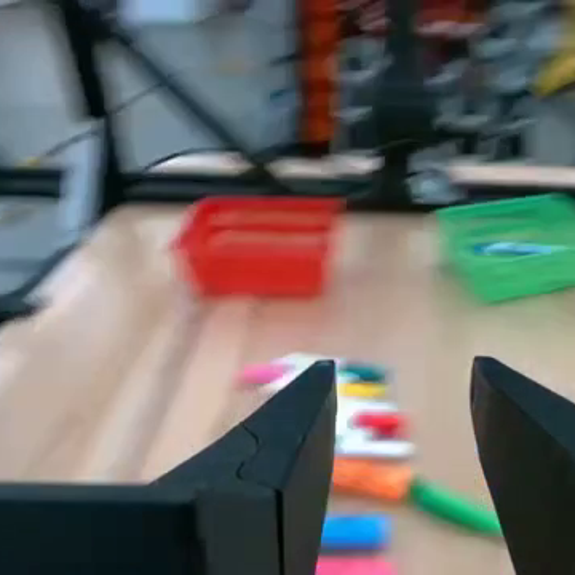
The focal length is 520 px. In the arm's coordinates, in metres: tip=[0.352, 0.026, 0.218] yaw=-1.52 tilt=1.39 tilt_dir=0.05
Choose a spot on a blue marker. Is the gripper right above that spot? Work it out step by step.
Blue marker: pixel (355, 534)
Spot straight below the gripper: below the picture
Error right in the picture ~ -0.007 m
Error up in the picture ~ 0.095 m
Picture right, in the arm's axes = (cos(yaw), sin(yaw)) = (cos(-1.52), sin(-1.52)) = (0.051, -0.999)
Picture up, in the arm's axes = (-sin(yaw), cos(yaw)) = (0.999, 0.051)
Move = error right * picture right + error up * picture up = -0.007 * (0.051, -0.999) + 0.095 * (0.999, 0.051) = (0.095, 0.012) m
Target = tip + move = (0.352, 0.026) + (0.095, 0.012) = (0.447, 0.038) m
Distance to move = sqrt(0.095**2 + 0.012**2) = 0.096 m
Lined up (within 0.02 m)? 0.096 >= 0.02, so no
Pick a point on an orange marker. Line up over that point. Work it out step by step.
Orange marker: pixel (380, 479)
Spot straight below the gripper: below the picture
Error right in the picture ~ 0.010 m
Error up in the picture ~ 0.132 m
Picture right, in the arm's axes = (cos(yaw), sin(yaw)) = (cos(-1.52), sin(-1.52)) = (0.051, -0.999)
Picture up, in the arm's axes = (-sin(yaw), cos(yaw)) = (0.999, 0.051)
Move = error right * picture right + error up * picture up = 0.010 * (0.051, -0.999) + 0.132 * (0.999, 0.051) = (0.132, -0.003) m
Target = tip + move = (0.352, 0.026) + (0.132, -0.003) = (0.484, 0.023) m
Distance to move = sqrt(0.132**2 + (-0.003)**2) = 0.132 m
Lined up before moving (within 0.02 m)? 0.132 >= 0.02, so no
